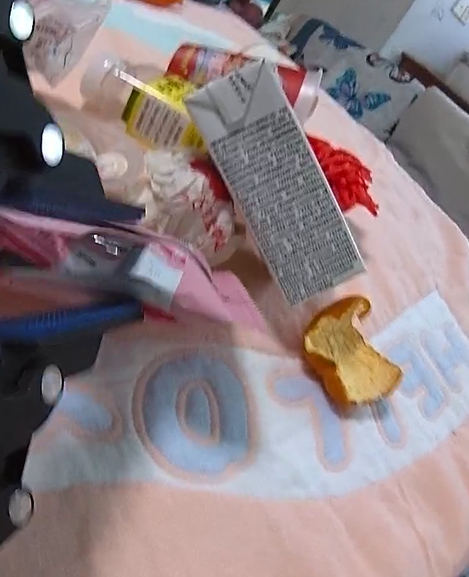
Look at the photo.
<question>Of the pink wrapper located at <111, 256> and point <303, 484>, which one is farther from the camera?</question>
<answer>Point <303, 484>.</answer>
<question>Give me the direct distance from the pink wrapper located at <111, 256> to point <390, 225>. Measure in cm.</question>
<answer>Approximately 33.5cm.</answer>
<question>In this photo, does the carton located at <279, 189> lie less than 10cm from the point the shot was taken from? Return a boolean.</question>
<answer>False</answer>
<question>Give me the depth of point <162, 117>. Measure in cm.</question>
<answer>Approximately 23.9cm.</answer>
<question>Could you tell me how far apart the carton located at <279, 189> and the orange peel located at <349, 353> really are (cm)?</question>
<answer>Approximately 9.6cm.</answer>
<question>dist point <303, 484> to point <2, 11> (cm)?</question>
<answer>Approximately 19.6cm.</answer>
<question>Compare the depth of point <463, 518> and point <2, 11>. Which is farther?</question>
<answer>Point <463, 518>.</answer>
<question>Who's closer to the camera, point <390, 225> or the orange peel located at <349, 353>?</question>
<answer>The orange peel located at <349, 353>.</answer>
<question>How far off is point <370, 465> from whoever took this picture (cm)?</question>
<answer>Approximately 19.2cm.</answer>
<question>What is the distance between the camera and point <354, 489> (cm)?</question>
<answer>Approximately 17.7cm.</answer>
